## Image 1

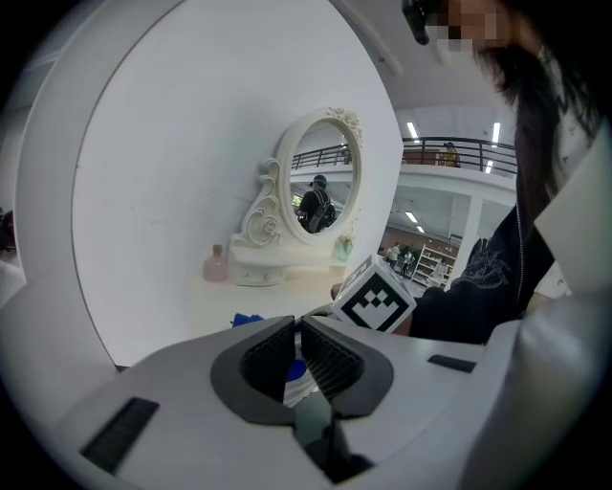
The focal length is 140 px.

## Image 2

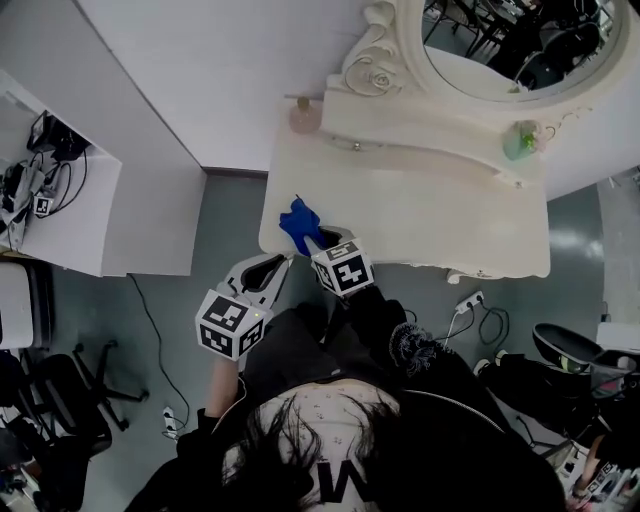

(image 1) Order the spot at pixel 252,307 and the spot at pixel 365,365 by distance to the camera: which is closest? the spot at pixel 365,365
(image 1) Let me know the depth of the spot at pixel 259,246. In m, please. 0.533 metres
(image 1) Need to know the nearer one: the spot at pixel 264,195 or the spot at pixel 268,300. the spot at pixel 268,300
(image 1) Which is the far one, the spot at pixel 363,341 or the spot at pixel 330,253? the spot at pixel 330,253
